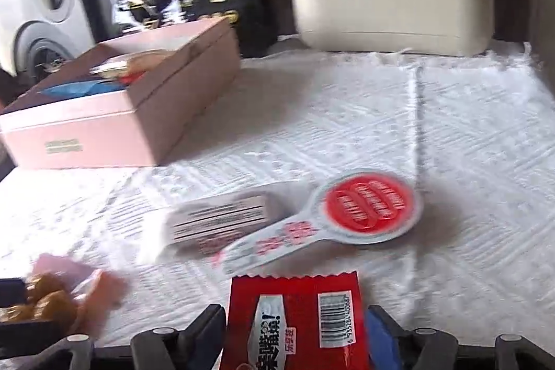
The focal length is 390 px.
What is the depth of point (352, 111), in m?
0.317
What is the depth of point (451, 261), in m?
0.187
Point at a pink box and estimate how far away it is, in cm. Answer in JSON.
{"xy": [129, 127], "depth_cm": 27.0}
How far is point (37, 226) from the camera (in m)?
0.266
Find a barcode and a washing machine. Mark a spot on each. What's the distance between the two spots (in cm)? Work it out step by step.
Barcode: pixel (336, 321), depth ≈ 14.1 cm
Washing machine: pixel (45, 11), depth ≈ 77.3 cm
Offset across the image ≈ 89.7 cm
Depth offset = 77.3 − 14.1 = 63.2 cm
Total distance = √(offset across the image² + depth offset²) = √(89.7² + 63.2²) = 109.7 cm
